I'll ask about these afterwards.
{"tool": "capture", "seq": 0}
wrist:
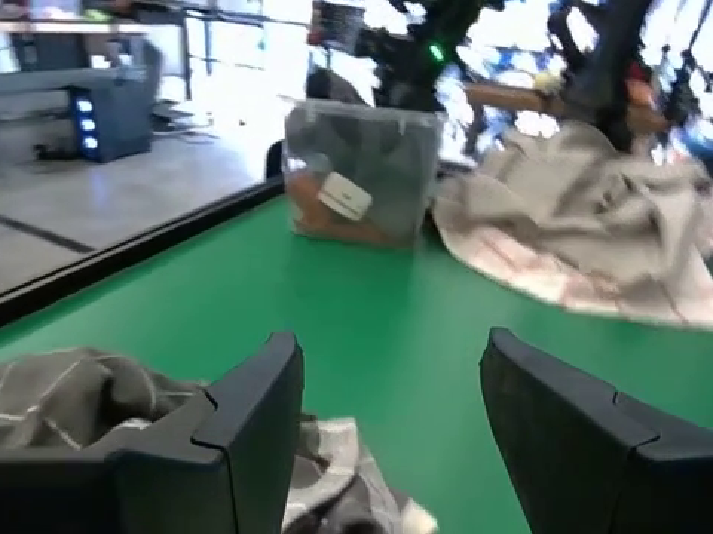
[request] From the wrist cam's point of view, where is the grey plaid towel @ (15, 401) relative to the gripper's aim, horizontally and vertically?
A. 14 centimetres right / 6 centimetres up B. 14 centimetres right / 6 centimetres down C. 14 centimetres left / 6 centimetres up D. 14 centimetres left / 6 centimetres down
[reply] D. 14 centimetres left / 6 centimetres down
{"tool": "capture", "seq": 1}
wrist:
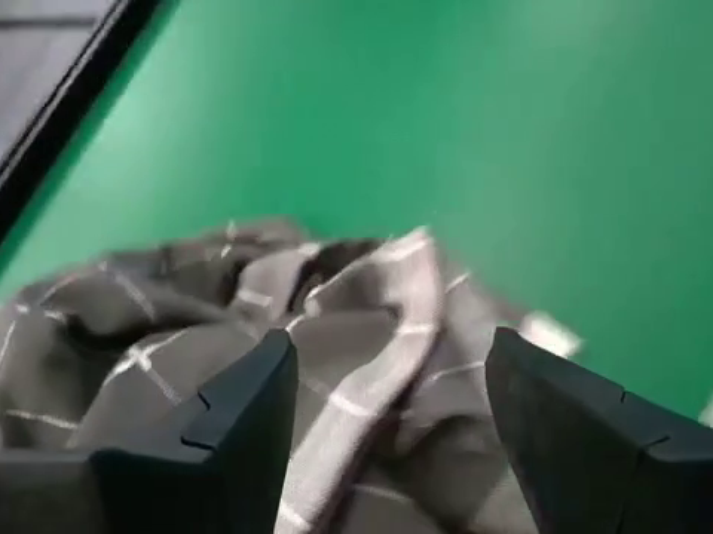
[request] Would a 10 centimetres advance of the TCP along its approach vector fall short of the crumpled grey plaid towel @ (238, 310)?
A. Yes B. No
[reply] B. No
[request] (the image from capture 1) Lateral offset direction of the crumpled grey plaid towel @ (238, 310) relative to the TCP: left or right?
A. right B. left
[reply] B. left
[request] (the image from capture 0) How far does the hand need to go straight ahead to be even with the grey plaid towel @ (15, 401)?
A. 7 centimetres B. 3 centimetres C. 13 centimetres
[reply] A. 7 centimetres
